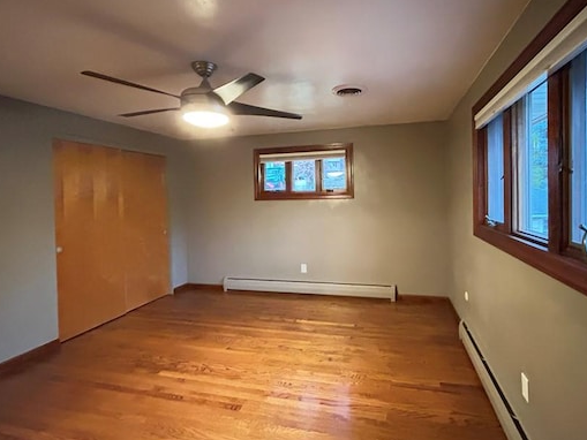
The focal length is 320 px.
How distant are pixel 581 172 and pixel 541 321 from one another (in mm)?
697

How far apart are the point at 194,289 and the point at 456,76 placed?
14.5ft

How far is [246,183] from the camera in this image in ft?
15.6

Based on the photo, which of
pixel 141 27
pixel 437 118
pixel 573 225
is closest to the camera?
pixel 573 225

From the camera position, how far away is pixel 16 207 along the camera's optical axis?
2989 mm

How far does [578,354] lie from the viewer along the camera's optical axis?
113cm

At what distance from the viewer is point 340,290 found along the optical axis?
14.2 feet

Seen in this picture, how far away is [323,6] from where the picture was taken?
4.64 ft

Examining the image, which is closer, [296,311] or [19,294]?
[19,294]

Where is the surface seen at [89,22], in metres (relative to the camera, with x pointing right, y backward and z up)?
(-1.00, -1.64, 0.98)

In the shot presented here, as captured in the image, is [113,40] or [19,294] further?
[19,294]

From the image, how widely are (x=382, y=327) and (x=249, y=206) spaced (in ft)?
8.15

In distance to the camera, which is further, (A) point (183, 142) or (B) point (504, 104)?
(A) point (183, 142)

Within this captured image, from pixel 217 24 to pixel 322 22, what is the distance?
53 centimetres

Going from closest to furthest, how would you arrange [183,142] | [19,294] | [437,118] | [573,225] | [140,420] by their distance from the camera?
[573,225] → [140,420] → [19,294] → [437,118] → [183,142]

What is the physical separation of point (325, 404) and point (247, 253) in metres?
2.90

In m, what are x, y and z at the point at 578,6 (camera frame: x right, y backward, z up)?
(0.97, -0.96, 0.73)

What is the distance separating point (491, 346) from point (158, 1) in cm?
276

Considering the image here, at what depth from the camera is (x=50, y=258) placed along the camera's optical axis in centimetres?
328

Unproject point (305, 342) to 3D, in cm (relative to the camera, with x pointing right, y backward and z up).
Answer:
(12, -310, -113)

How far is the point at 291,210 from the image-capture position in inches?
179

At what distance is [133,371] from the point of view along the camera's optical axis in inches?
110

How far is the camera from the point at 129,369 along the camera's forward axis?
2832 mm
